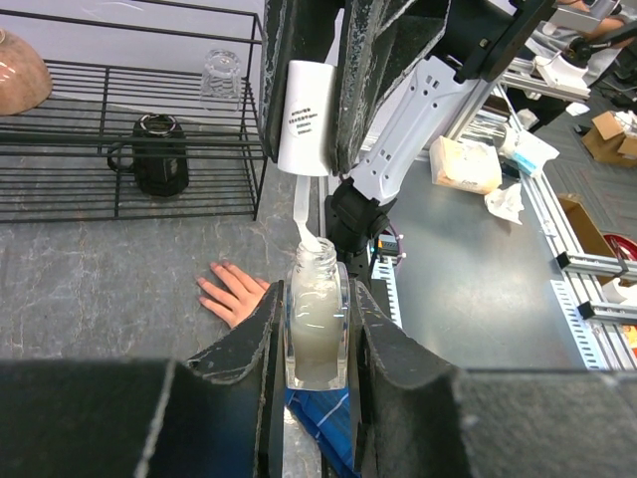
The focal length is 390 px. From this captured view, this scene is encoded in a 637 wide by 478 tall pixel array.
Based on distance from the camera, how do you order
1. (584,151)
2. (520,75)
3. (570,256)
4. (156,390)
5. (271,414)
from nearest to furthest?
(156,390), (271,414), (570,256), (520,75), (584,151)

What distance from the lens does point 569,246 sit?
2.754ft

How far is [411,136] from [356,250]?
0.737 feet

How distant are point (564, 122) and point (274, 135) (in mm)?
3542

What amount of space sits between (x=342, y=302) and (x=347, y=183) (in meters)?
0.455

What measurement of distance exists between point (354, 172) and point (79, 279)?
40.5 cm

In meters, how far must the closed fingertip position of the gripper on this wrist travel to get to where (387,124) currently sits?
0.398

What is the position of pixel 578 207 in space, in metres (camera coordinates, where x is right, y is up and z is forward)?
(1.001, 0.128, 1.519)

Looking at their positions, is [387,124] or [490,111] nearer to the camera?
[387,124]

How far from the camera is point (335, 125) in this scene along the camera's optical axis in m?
0.106

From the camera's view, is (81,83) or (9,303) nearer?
(9,303)

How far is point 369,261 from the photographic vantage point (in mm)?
666

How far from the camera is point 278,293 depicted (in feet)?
0.449

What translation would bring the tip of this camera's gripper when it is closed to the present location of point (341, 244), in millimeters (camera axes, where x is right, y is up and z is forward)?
(30, 12, 487)

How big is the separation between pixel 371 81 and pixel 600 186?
10.103 ft

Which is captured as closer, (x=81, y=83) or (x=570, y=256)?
(x=81, y=83)

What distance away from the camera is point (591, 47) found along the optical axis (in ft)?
3.897

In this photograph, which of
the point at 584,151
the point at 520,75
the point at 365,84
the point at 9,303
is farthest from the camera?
the point at 584,151

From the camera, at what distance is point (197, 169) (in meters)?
0.688

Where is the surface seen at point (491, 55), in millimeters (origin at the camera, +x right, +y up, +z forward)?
(171, 189, 396)

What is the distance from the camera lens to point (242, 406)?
4.6 centimetres

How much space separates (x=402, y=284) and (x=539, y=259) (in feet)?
1.101

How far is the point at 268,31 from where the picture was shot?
0.105 metres

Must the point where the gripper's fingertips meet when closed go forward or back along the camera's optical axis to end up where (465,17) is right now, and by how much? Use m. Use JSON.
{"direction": "forward", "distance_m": 0.246}

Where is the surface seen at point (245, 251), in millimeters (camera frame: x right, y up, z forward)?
(-126, -18, 622)

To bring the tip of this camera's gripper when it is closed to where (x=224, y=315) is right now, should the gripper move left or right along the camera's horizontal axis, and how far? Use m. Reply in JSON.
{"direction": "left", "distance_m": 0.134}

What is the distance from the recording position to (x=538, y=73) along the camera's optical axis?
123.9 centimetres
